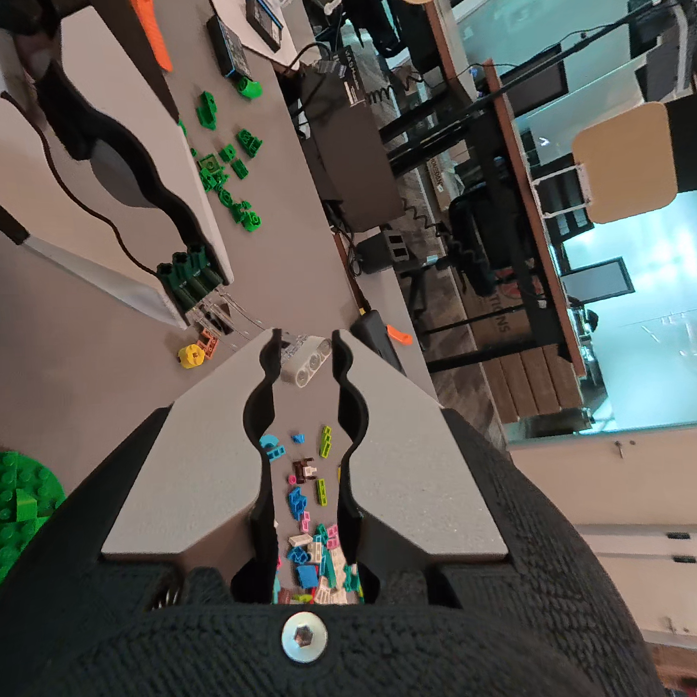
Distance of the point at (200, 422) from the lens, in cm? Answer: 8.7 centimetres
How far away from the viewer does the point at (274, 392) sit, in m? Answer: 0.350 metres
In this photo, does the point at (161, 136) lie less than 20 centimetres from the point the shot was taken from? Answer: Yes
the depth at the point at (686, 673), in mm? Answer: 2612 millimetres
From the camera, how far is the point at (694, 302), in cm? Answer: 329.8 centimetres
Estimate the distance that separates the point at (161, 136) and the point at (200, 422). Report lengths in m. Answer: 0.118 metres
